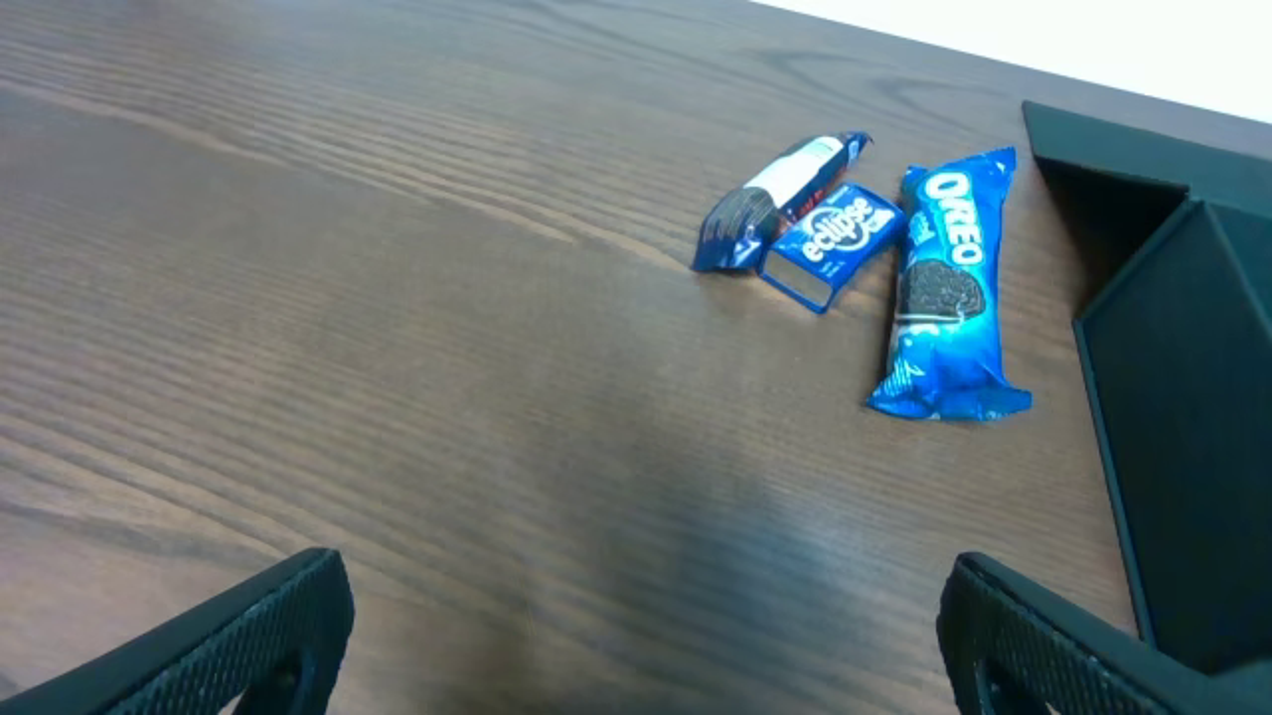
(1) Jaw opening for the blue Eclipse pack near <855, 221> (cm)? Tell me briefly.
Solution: Approximately 3.5 cm.
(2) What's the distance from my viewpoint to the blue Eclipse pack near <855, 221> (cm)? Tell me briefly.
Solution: I'd say 31.7 cm.
